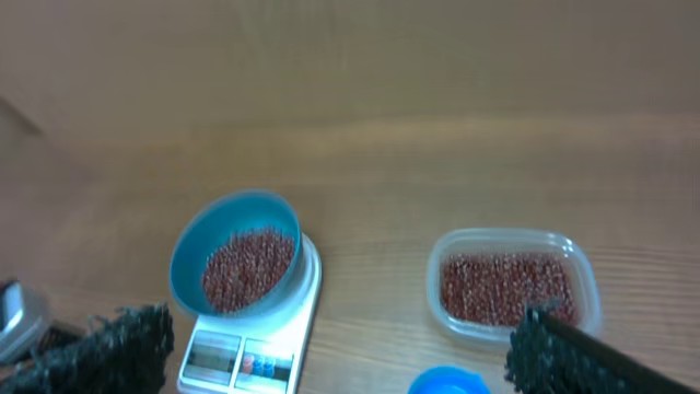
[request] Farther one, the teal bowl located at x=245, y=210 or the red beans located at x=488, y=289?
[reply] teal bowl
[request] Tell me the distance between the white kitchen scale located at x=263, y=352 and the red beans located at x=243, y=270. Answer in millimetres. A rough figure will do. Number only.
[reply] 103
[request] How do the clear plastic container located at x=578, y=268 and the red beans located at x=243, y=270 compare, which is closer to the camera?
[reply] clear plastic container
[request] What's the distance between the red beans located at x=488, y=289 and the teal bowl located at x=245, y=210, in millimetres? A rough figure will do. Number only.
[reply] 324
